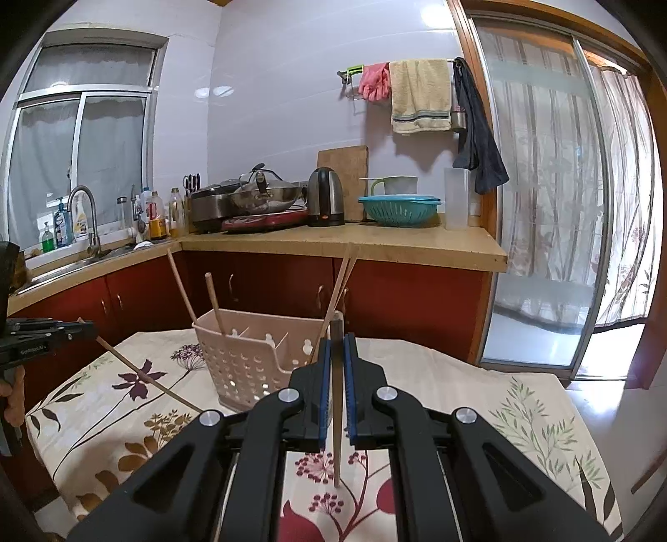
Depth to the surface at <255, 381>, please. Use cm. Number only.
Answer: 30
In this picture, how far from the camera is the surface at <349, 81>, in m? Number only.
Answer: 0.94
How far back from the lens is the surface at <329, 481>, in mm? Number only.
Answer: 226
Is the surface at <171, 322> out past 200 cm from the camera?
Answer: No.
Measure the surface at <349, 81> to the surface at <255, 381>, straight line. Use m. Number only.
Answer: 1.27
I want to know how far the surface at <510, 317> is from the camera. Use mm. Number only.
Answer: 1155
